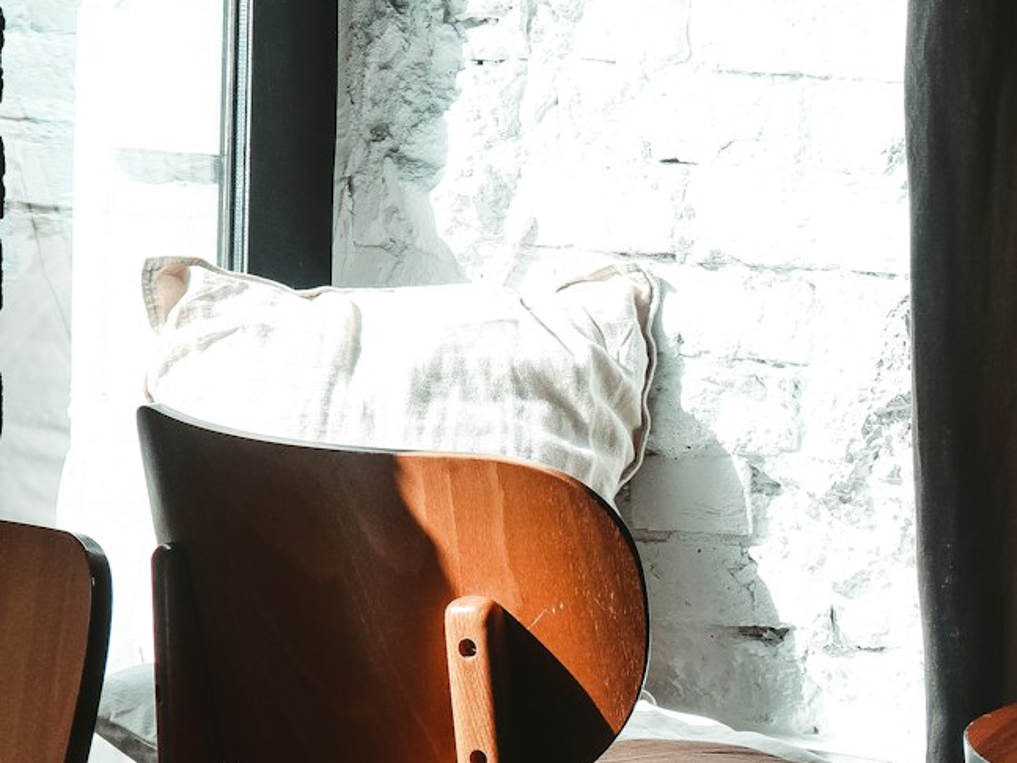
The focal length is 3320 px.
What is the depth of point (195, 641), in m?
1.91
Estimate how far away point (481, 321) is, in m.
2.53
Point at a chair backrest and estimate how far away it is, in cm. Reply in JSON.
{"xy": [378, 601], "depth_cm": 179.2}
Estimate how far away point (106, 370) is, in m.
2.55
